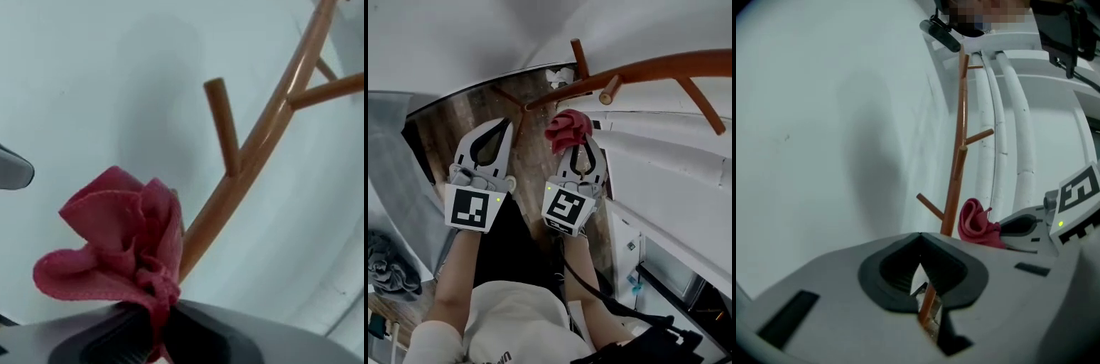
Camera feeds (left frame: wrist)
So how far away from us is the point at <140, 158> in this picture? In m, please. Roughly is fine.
0.37
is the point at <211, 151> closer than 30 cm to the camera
No.
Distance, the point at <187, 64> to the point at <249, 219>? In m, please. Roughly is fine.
0.42
